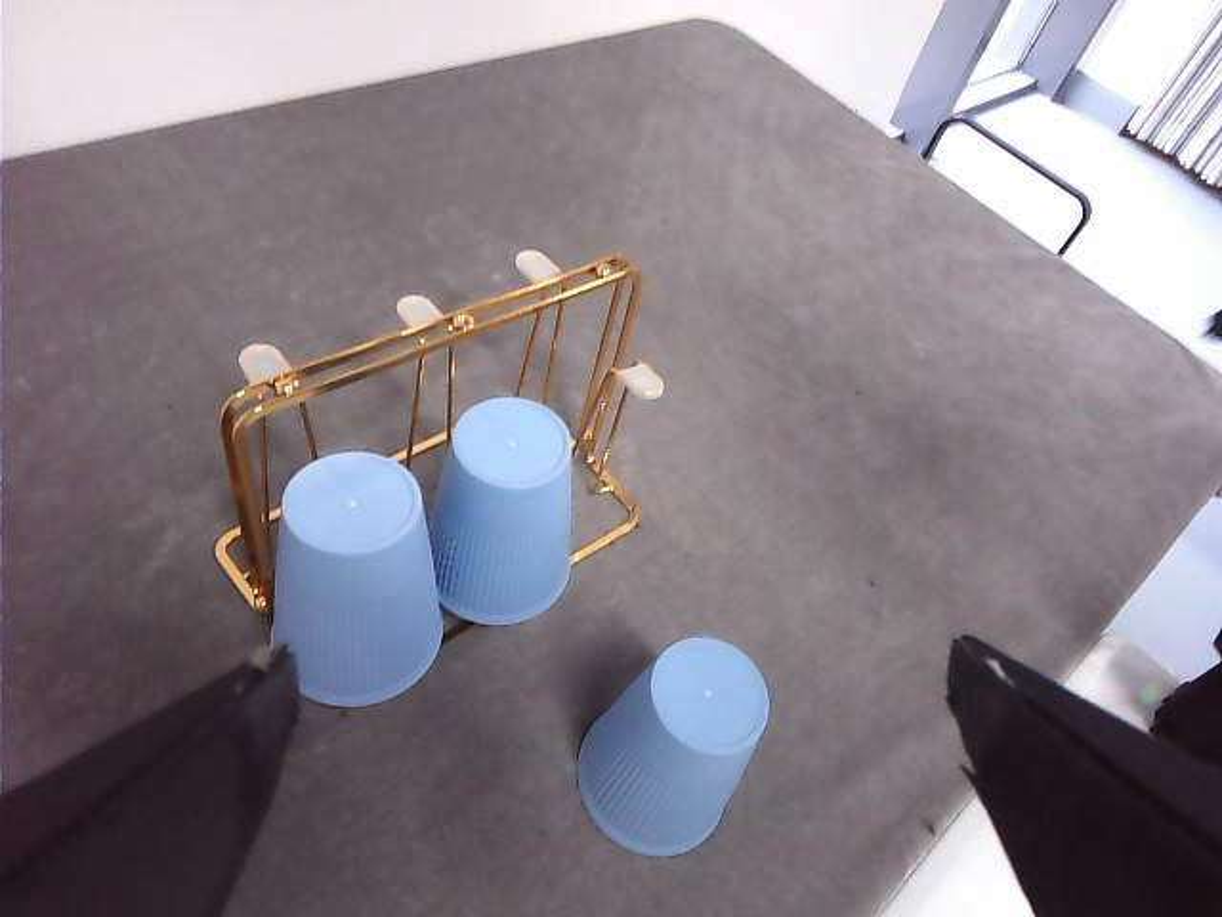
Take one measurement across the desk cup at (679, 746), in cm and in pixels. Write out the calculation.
Physical span ≈ 7.5 cm
Endpoints: (607, 710), (742, 778)
Span in the image = sqrt((742 - 607)^2 + (778 - 710)^2) = 151 px
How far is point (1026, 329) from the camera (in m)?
0.833
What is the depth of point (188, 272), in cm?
63.5
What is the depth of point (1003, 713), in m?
0.104
